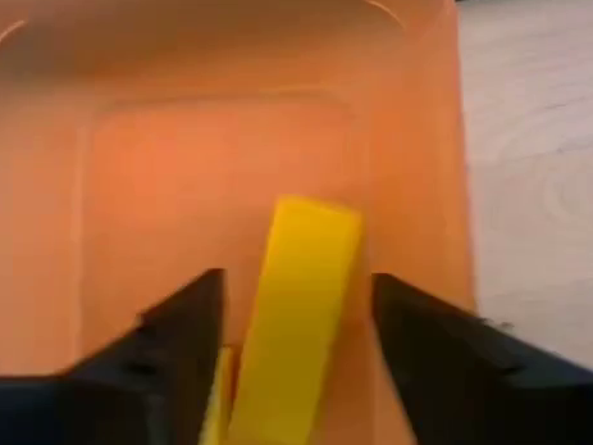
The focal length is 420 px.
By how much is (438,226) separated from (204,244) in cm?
8.5

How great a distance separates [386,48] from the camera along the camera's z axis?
0.521 ft

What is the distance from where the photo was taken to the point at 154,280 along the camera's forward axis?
5.87 inches

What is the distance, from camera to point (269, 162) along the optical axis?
0.154 meters

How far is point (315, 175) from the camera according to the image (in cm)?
15.4

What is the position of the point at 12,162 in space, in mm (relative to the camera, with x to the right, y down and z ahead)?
(-108, -23, 148)

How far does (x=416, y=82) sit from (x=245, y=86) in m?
0.064

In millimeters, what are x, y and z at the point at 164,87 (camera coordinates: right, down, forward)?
(-51, -52, 156)

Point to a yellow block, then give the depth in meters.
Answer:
(296, 314), 0.118 meters

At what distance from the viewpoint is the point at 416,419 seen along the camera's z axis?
3.37 inches

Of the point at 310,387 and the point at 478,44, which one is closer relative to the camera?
the point at 310,387

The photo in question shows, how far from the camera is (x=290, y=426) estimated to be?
0.116 metres

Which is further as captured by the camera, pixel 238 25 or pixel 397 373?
pixel 238 25

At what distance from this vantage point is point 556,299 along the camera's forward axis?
5.98 inches

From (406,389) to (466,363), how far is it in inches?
0.99

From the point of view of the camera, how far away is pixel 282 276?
119mm

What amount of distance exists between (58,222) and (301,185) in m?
0.093
